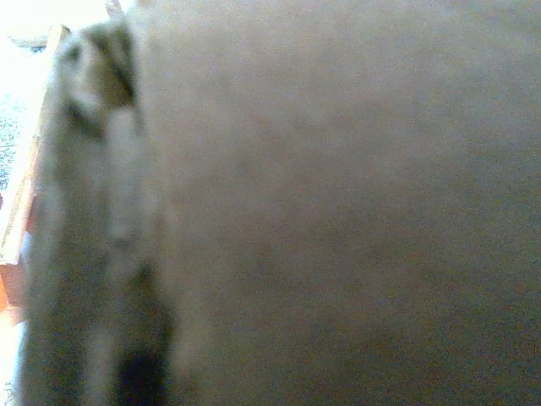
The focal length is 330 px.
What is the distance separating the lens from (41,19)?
20.7 cm

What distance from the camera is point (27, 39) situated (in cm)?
21.5

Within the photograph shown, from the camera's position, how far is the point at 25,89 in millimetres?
220

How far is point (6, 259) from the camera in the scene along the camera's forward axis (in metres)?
0.157

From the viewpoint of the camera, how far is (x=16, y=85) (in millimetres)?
222

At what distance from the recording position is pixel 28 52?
9.12 inches

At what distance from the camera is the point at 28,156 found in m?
0.175
